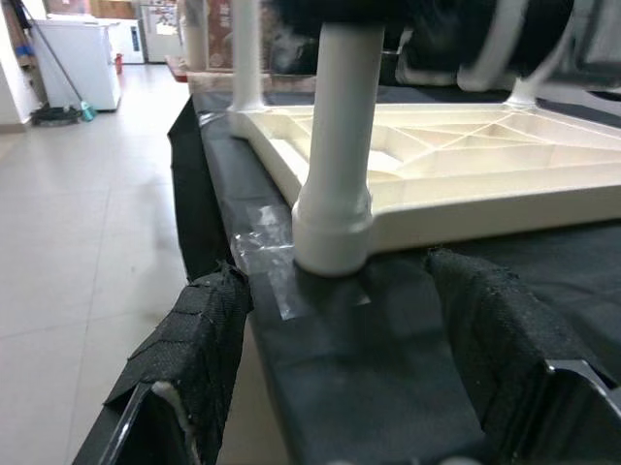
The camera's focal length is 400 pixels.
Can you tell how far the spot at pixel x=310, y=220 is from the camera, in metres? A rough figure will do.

0.23 metres

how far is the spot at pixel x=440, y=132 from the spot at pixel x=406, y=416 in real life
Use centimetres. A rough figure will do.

35 centimetres

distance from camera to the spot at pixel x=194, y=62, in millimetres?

1041 millimetres

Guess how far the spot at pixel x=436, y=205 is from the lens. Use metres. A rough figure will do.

0.26 metres

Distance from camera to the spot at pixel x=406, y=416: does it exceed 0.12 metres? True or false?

true

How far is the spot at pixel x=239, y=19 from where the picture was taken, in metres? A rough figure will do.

0.41 metres

